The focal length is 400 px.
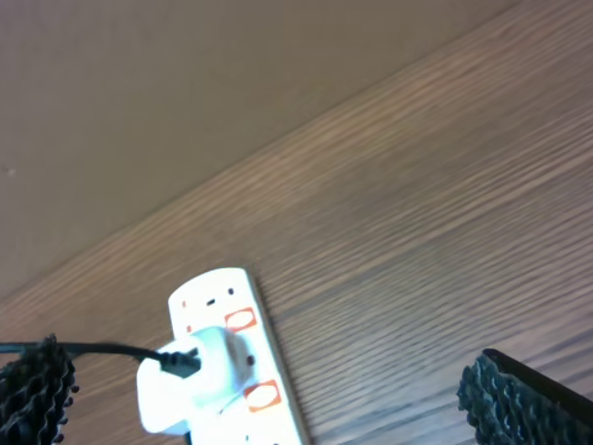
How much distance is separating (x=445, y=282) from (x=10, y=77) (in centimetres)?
33.9

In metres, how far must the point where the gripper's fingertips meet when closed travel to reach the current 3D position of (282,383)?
0.170

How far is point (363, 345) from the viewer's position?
10.37 inches

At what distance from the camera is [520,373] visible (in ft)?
0.268

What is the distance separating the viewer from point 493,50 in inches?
13.78

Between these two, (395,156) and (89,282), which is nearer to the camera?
(395,156)

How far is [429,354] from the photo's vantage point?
9.69 inches

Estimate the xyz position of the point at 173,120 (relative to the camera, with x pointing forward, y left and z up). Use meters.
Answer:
(0.347, 0.108, 0.089)

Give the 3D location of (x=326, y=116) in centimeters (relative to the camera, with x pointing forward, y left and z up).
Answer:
(38.8, -2.9, 10.2)

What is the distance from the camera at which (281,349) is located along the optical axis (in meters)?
0.284

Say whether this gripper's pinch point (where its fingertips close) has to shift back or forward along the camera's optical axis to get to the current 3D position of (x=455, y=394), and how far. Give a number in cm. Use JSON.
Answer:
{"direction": "forward", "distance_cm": 13.5}

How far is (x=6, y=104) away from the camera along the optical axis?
0.295 meters

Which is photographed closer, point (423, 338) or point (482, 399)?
point (482, 399)

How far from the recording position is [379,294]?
0.278 m

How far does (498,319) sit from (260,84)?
0.257 m

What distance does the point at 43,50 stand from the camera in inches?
10.90

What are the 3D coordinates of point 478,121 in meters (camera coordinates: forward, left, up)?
(0.319, -0.142, 0.079)

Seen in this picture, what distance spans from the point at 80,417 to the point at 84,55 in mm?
284

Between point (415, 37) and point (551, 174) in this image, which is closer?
point (551, 174)

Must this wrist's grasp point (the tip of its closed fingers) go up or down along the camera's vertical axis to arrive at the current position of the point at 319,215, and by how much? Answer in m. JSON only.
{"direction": "up", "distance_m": 0.040}

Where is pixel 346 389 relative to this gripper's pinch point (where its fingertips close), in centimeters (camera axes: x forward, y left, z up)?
(15.8, -3.5, -7.1)

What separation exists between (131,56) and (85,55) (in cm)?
3.2

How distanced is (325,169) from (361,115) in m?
0.065

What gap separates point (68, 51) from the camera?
28.2 cm

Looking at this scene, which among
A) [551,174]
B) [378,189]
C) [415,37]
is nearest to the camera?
[551,174]

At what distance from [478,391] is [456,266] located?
182 millimetres

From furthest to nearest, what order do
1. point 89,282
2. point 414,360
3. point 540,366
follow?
point 89,282
point 414,360
point 540,366
